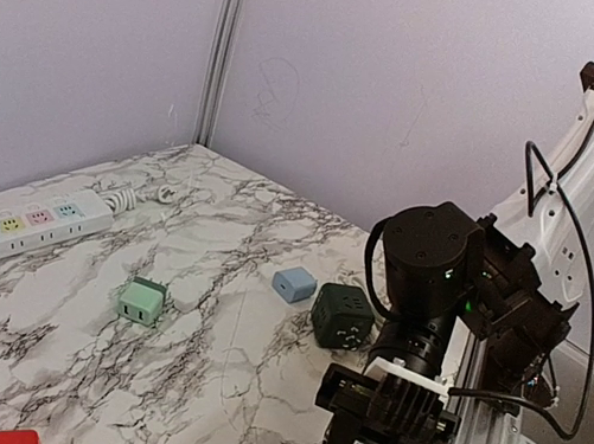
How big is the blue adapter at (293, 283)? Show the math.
Real size: about 5.2 cm
Endpoints: (281, 270), (308, 298)
Apparent size = sqrt((308 - 281)^2 + (298 - 270)^2) = 39 px
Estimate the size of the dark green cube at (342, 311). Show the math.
Real size: about 7.6 cm
Endpoints: (340, 348), (345, 284)
Apparent size = sqrt((345 - 340)^2 + (348 - 284)^2) = 64 px
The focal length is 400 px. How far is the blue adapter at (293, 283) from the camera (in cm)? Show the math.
Depth = focal length * real size / apparent size = 400 * 5.2 / 39 = 53.3 cm
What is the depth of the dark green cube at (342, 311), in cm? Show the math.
Depth = focal length * real size / apparent size = 400 * 7.6 / 64 = 47.5 cm
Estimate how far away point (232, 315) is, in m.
0.47
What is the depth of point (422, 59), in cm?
60.4
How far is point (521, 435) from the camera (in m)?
0.40
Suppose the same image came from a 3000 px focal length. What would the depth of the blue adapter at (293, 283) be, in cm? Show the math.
Depth = focal length * real size / apparent size = 3000 * 5.2 / 39 = 400.0 cm
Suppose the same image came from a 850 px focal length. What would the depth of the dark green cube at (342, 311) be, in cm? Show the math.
Depth = focal length * real size / apparent size = 850 * 7.6 / 64 = 100.9 cm
